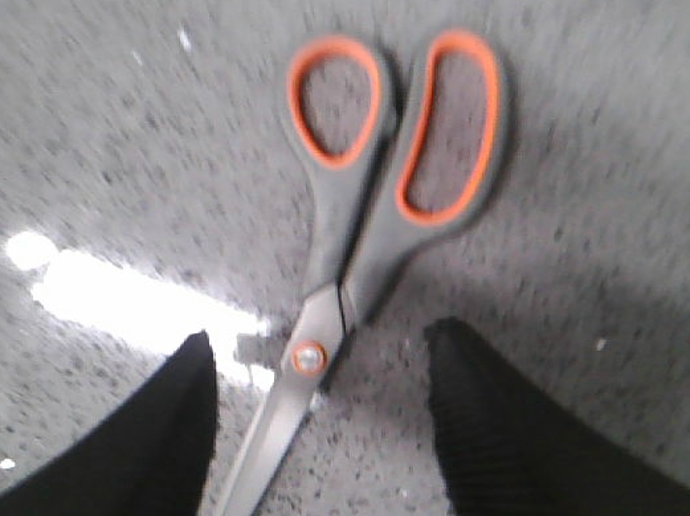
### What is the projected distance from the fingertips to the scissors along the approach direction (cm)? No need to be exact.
9 centimetres.

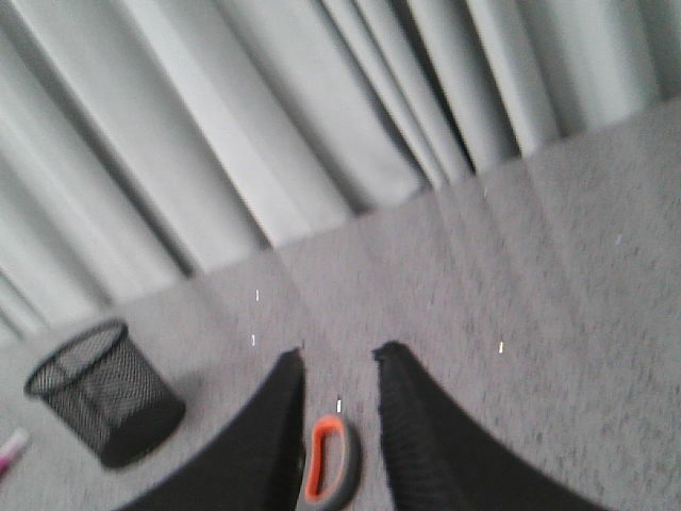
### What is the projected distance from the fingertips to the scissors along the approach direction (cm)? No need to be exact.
13 centimetres.

